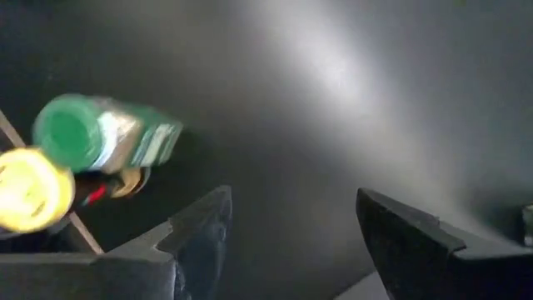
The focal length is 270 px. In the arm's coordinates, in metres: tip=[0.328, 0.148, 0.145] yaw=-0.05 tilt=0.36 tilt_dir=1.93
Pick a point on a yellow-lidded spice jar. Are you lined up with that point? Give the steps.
Yellow-lidded spice jar: at (36, 183)
Where the gripper would land: (305, 167)
Gap right in the image ≈ -0.160 m
Gap up in the image ≈ -0.002 m
Image right, in the arm's axes = (cos(yaw), sin(yaw)) = (cos(-0.05), sin(-0.05)) = (0.999, -0.050)
Image up, in the arm's axes = (-sin(yaw), cos(yaw)) = (0.050, 0.999)
Move = gap right × image right + gap up × image up = -0.160 × (0.999, -0.050) + (-0.002) × (0.050, 0.999) = (-0.160, 0.006) m
Goal = tip + move = (0.328, 0.148) + (-0.160, 0.006) = (0.168, 0.154) m
Distance to move = √((-0.160)² + 0.006²) = 0.160 m
Lined up (within 0.02 m)? 0.160 ≥ 0.02, so no
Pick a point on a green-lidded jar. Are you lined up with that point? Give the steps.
Green-lidded jar: at (104, 134)
Where the gripper would land: (305, 167)
Gap right in the image ≈ -0.117 m
Gap up in the image ≈ 0.027 m
Image right, in the arm's axes = (cos(yaw), sin(yaw)) = (cos(-0.05), sin(-0.05)) = (0.999, -0.050)
Image up, in the arm's axes = (-sin(yaw), cos(yaw)) = (0.050, 0.999)
Move = gap right × image right + gap up × image up = -0.117 × (0.999, -0.050) + 0.027 × (0.050, 0.999) = (-0.116, 0.033) m
Goal = tip + move = (0.328, 0.148) + (-0.116, 0.033) = (0.212, 0.181) m
Distance to move = √((-0.116)² + 0.033²) = 0.121 m
Lined up (within 0.02 m)? 0.121 ≥ 0.02, so no
